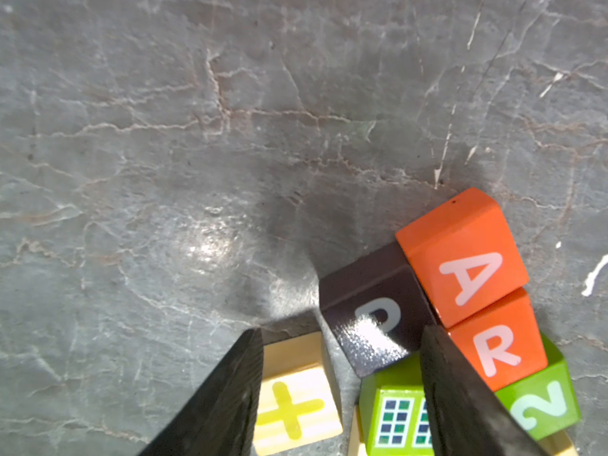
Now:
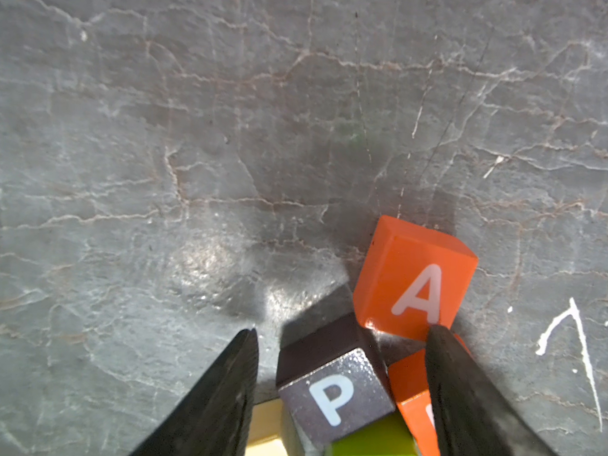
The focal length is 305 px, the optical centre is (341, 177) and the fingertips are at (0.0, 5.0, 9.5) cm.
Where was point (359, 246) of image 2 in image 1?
[406, 169]
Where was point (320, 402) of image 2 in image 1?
[365, 327]
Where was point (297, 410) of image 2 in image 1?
[341, 334]
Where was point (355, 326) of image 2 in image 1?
[400, 254]
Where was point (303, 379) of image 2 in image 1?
[349, 302]
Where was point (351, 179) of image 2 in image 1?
[400, 93]
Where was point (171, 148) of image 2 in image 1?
[213, 51]
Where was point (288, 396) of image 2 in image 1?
[333, 319]
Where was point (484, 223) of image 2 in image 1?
[537, 147]
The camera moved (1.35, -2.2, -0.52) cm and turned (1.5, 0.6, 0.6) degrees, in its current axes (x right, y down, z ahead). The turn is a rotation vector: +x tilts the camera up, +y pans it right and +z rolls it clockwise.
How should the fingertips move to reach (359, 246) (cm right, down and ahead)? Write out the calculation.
Match in image 1: (406, 169)
Lens distortion: small
Without the rotation = (406, 169) rotated by (-1.5, -0.6, -0.6) degrees = (403, 176)
Disparity in y = 176 - 246 = -70 px
Pixels from centre = 176 - 177 = -1 px
Depth = (focal length * move down - pixels from centre * move ahead) / disparity = (305 * (-2.2) - (-1) * (-0.52)) / (-70) = (-671 - 0.52) / (-70) = -671.52 / (-70) = 9.6 cm
Right of the camera ≈ 0.6 cm
Down from the camera ≈ 2.0 cm
Offset = (right, down, depth) - fingertips = (0.6, 2.0, 9.6) - (0.0, 5.0, 9.5) = (0.6, -3.0, 0.1) cm
Is that point where the fingertips would close? no
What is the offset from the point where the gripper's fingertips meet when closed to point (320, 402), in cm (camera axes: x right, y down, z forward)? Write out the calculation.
Match in image 1: (365, 327)
Lens distortion: small
Without the rotation = (365, 327) rotated by (-1.5, -0.6, -0.6) degrees = (364, 337)
Disparity in y = 337 - 402 = -65 px
Pixels from centre = 337 - 177 = 160 px
Depth = (focal length * move down - pixels from centre * move ahead) / disparity = (305 * (-2.2) - 160 * (-0.52)) / (-65) = (-671 - (-83.2)) / (-65) = -587.8 / (-65) = 9.0 cm
Right of the camera ≈ -0.6 cm
Down from the camera ≈ 6.3 cm
Offset = (right, down, depth) - fingertips = (-0.6, 6.3, 9.0) - (0.0, 5.0, 9.5) = (-0.6, 1.3, -0.5) cm
Is that point where the fingertips would close? yes
